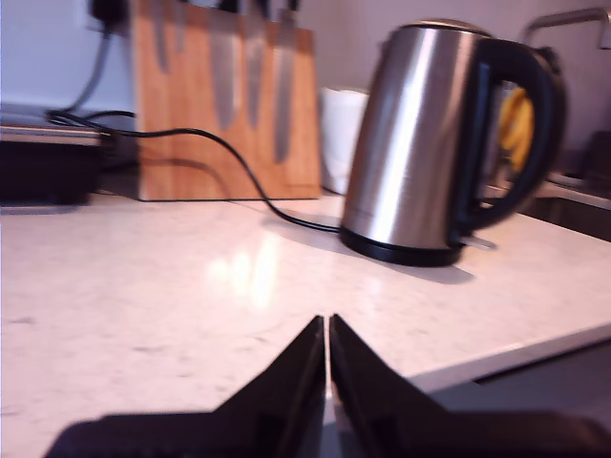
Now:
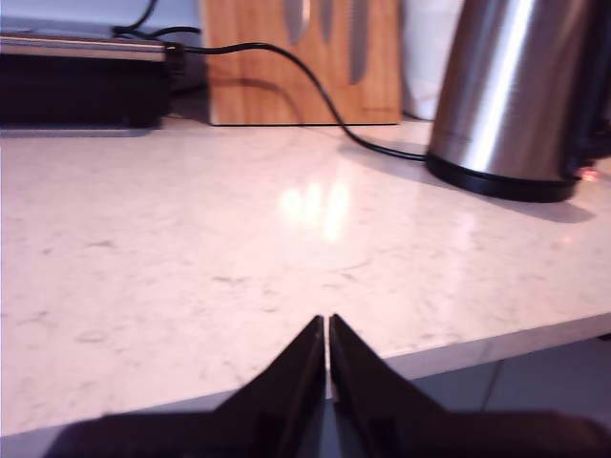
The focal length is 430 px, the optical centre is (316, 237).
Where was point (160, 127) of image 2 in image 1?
[88, 203]
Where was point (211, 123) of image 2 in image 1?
[140, 199]
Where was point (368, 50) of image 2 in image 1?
[289, 134]
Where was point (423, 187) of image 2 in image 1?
[335, 256]
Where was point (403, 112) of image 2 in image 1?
[322, 186]
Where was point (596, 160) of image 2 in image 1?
[474, 231]
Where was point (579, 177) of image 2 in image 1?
[463, 244]
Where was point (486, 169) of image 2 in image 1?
[387, 240]
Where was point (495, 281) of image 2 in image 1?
[388, 337]
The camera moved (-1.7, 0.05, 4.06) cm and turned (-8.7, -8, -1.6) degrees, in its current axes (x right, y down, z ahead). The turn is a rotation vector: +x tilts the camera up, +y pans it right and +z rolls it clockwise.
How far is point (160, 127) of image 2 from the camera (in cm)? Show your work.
In image 1: (88, 203)
Lens distortion: small
Corrected for the turn = (88, 203) rotated by (8.7, 8, 1.6) degrees = (158, 135)
Parallax in y = 135 - 127 = 8 px, too small to triangulate
Depth by eye ≈ 53.3 cm
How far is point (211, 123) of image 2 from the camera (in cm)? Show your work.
In image 1: (140, 199)
Lens distortion: small
Corrected for the turn = (140, 199) rotated by (8.7, 8, 1.6) degrees = (205, 131)
Parallax in y = 131 - 123 = 8 px, too small to triangulate
Depth by eye ≈ 57.0 cm
